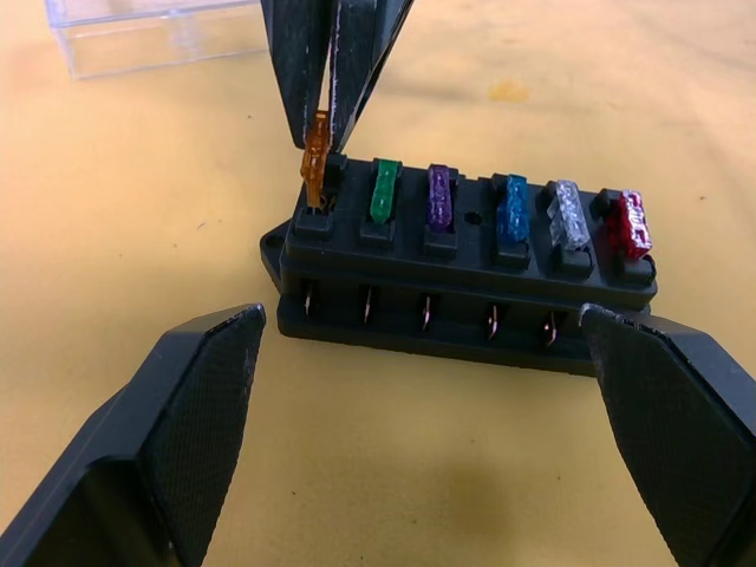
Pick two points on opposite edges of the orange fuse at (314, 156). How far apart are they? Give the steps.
True size ≈ 2.3 cm
Edge pixels: (308, 205), (321, 110)
Apparent size = √((321 - 308)² + (205 - 110)²) = 96 px
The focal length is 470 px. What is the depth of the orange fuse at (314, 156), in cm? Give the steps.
Distance = focal length · true size / apparent size = 470 · 2.3 / 96 = 11.3 cm
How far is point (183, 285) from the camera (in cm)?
13.5
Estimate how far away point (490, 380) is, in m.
0.127
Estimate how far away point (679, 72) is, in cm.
23.9
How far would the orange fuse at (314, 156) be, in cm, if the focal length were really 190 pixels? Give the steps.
Distance = focal length · true size / apparent size = 190 · 2.3 / 96 = 4.6 cm
